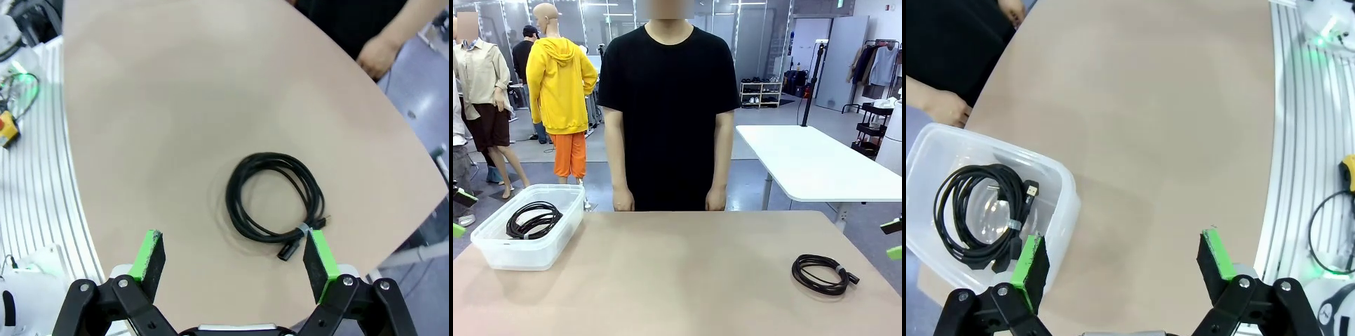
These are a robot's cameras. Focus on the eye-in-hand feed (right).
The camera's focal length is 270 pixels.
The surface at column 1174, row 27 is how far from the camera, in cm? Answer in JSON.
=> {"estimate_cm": 52.1}
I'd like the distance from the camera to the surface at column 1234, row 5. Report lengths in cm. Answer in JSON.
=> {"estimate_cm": 52.8}
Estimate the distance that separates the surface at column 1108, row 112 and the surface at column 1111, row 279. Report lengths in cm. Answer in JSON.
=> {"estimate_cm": 27.8}
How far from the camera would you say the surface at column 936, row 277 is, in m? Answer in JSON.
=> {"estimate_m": 0.417}
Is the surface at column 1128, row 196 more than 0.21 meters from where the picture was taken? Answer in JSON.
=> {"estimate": true}
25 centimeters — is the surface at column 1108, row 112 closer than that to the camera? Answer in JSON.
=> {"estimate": false}
